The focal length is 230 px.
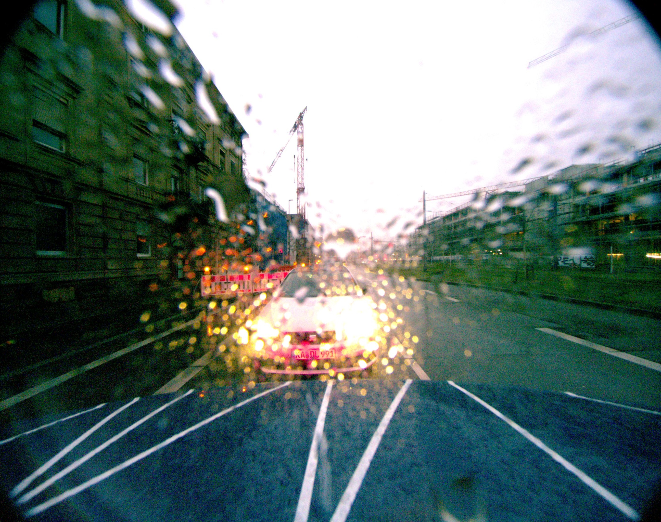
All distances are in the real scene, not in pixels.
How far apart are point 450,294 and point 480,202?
79.0 m

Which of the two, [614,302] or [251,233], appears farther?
[251,233]

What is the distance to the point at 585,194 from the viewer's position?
1686 inches

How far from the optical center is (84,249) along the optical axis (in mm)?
8813

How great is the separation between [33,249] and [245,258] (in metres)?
17.2

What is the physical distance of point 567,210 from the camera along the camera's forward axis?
151 feet

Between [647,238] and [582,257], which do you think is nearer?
[647,238]

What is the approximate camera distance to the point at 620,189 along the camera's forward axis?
37503 millimetres

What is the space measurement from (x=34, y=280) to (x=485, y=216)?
83.5 metres

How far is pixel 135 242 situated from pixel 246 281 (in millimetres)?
5691

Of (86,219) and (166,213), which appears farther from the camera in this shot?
(166,213)

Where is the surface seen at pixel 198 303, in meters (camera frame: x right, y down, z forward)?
(-5.59, 1.66, 9.75)

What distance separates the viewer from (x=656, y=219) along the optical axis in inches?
1283

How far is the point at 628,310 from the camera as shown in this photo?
238 inches

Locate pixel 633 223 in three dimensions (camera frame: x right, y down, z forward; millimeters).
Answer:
(51466, -6749, 39550)

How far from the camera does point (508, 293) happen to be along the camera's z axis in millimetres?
9264

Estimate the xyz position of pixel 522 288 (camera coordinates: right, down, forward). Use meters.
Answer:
(9.20, 1.18, 11.19)

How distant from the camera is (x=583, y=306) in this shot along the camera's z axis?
6.61 metres

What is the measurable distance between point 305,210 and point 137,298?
3067 centimetres

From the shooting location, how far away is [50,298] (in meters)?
7.74

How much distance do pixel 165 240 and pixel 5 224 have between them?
6268mm

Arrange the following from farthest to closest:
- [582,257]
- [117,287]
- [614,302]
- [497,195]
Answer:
[497,195], [582,257], [117,287], [614,302]

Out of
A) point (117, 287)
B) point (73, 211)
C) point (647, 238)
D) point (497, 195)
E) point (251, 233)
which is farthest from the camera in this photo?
point (497, 195)
